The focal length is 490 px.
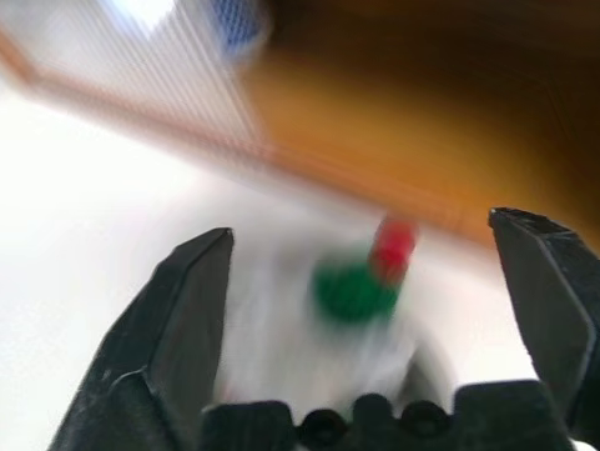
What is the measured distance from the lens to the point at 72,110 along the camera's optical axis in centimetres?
35.0

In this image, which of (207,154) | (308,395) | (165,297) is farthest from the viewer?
(207,154)

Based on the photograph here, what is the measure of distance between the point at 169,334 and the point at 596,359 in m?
0.061

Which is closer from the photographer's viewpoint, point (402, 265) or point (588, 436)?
point (588, 436)

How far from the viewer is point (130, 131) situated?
0.327m

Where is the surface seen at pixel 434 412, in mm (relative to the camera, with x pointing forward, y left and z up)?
(63, -17, -23)

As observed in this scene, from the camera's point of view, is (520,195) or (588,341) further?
(520,195)

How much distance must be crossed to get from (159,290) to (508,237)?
68 mm

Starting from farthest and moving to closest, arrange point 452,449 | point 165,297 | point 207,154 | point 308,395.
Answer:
point 207,154
point 308,395
point 165,297
point 452,449

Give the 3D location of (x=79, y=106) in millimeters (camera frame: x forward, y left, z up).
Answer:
(352, 159, 86)

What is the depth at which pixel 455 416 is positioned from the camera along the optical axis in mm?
62

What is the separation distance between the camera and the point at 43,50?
352 millimetres

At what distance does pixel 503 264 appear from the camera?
10.5 centimetres

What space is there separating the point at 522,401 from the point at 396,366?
0.154 m

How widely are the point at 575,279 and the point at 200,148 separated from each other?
0.854ft

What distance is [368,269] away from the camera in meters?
0.238

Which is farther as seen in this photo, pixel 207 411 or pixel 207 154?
pixel 207 154

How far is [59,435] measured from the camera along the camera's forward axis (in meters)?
0.063

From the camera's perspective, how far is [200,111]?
0.290 meters

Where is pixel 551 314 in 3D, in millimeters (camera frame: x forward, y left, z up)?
(80, -41, -14)

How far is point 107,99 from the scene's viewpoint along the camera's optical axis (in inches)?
13.77

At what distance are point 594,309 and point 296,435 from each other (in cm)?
4.5

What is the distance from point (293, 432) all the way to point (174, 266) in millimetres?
38
